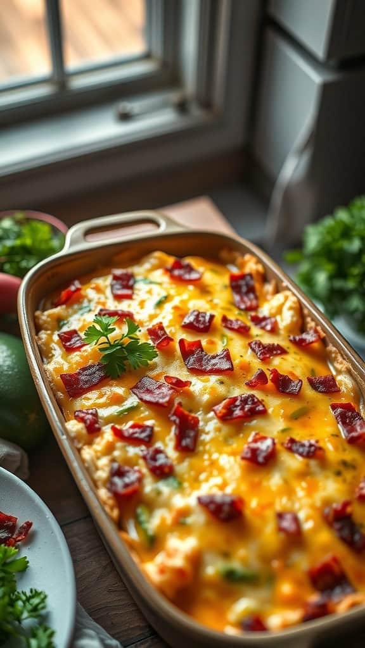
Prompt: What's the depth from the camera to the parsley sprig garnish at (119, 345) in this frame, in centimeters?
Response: 83.0 cm.

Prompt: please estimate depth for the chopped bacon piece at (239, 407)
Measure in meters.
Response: 0.801 m.

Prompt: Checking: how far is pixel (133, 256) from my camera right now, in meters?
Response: 0.927 m.

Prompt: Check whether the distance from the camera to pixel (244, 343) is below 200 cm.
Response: Yes.

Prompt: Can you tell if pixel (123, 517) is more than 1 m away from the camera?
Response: No.

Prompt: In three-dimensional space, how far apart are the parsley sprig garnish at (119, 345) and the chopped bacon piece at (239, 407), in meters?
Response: 0.101 m.

